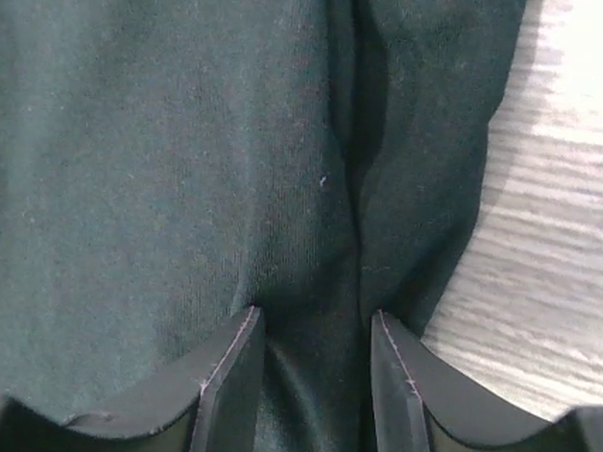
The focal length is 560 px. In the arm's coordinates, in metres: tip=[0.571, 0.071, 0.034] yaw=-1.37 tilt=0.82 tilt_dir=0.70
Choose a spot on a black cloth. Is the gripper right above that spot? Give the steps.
Black cloth: pixel (150, 126)
Spot straight below the gripper: (313, 323)
Error right in the image ≈ -0.058 m
Error up in the image ≈ 0.054 m
Image right, in the arm's axes = (cos(yaw), sin(yaw)) = (cos(-1.37), sin(-1.37)) = (0.199, -0.980)
Image up, in the arm's axes = (-sin(yaw), cos(yaw)) = (0.980, 0.199)
Move = error right * image right + error up * image up = -0.058 * (0.199, -0.980) + 0.054 * (0.980, 0.199) = (0.041, 0.068) m
Goal = tip + move = (0.571, 0.071) + (0.041, 0.068) = (0.612, 0.139) m
Length of the move = sqrt(0.041^2 + 0.068^2) = 0.079 m
Lined up (within 0.02 m)? 0.079 >= 0.02, so no
